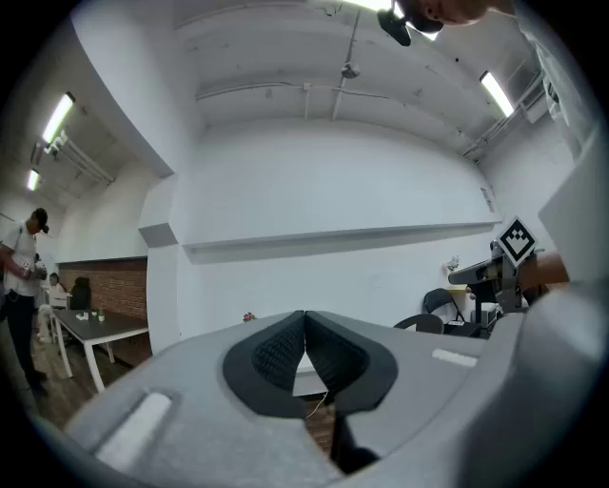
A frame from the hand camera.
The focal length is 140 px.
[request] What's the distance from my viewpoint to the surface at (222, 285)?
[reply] 114.4cm
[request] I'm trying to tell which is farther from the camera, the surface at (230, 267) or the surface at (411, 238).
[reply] the surface at (411, 238)
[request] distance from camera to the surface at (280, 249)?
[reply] 127.1cm
